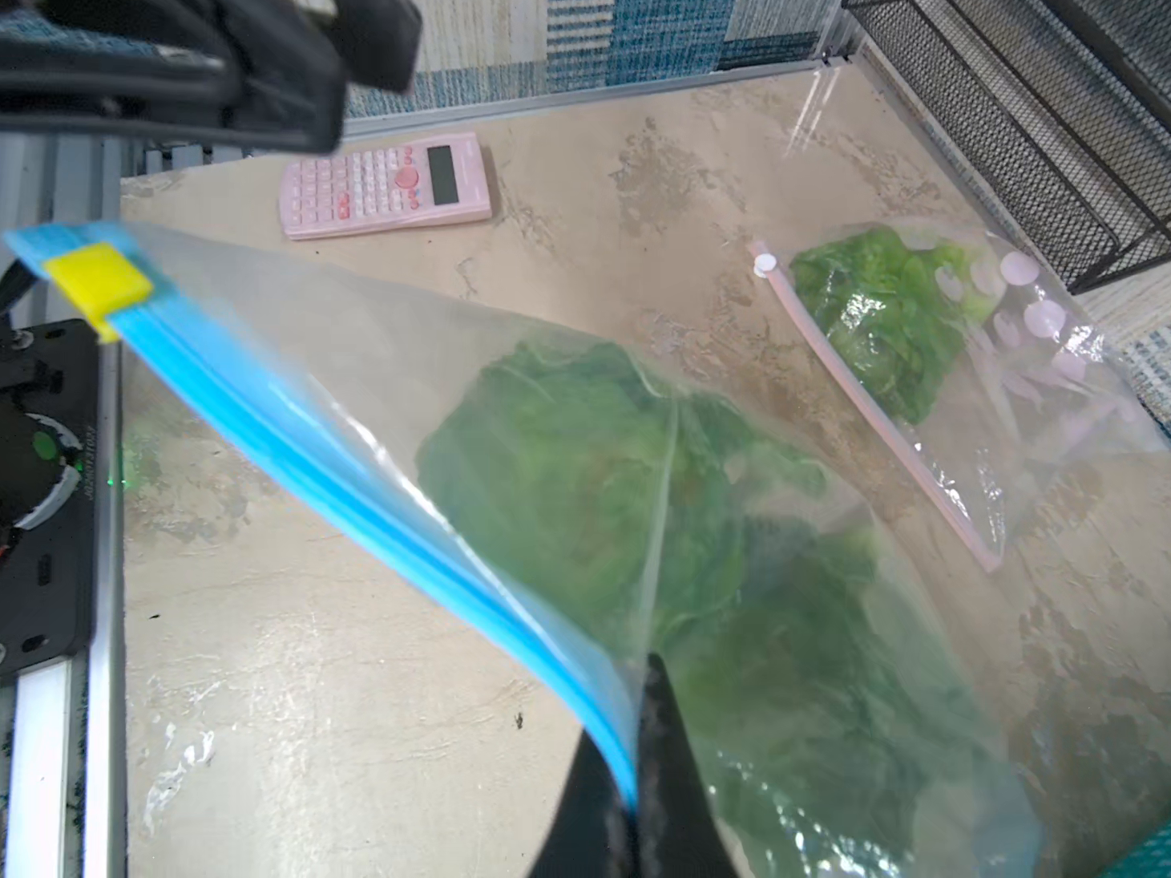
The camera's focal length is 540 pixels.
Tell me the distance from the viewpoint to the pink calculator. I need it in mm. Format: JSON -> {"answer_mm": 428}
